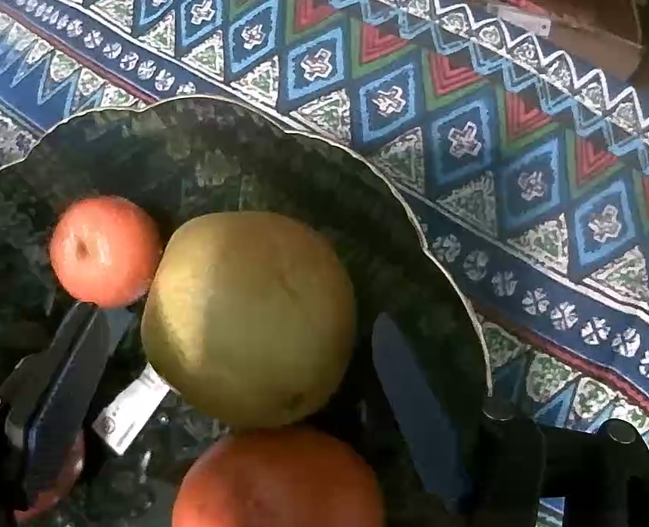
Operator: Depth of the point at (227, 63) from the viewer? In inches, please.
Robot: 8.1 inches
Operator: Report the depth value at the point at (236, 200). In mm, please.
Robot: 198 millimeters
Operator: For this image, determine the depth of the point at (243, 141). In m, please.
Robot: 0.182 meters
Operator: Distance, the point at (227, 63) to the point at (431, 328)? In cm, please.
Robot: 15.4 centimeters
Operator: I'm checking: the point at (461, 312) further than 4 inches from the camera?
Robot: yes
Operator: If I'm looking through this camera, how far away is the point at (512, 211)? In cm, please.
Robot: 17.7 centimeters
